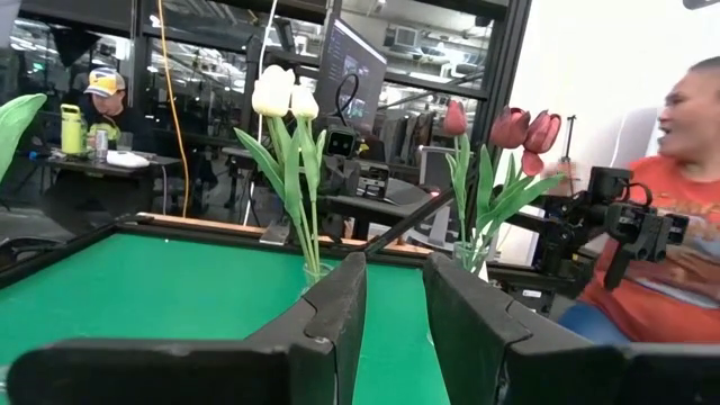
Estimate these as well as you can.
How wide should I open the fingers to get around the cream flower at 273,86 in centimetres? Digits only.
3.2
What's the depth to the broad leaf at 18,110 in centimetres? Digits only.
20.2
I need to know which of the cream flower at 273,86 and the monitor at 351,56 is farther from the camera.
monitor
